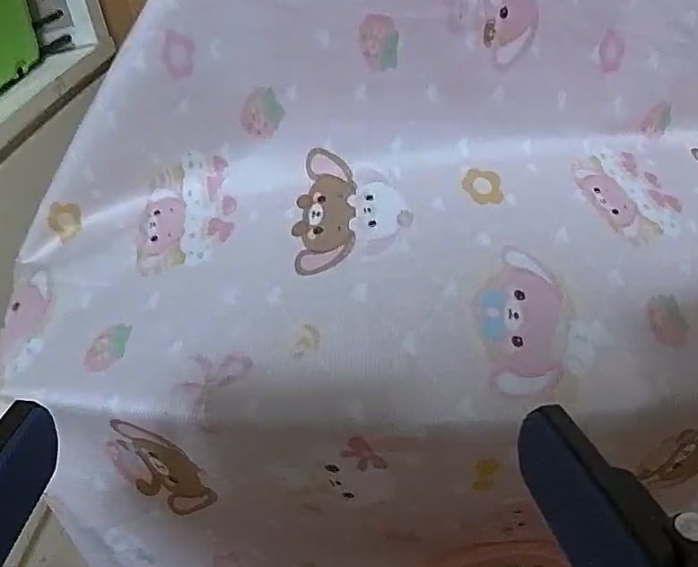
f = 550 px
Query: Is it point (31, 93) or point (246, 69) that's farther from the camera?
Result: point (31, 93)
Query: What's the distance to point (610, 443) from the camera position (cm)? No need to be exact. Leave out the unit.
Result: 21
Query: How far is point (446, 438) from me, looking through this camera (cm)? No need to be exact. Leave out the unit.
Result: 21
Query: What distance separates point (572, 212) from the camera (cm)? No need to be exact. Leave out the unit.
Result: 29
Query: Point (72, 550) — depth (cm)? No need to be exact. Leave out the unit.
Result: 56
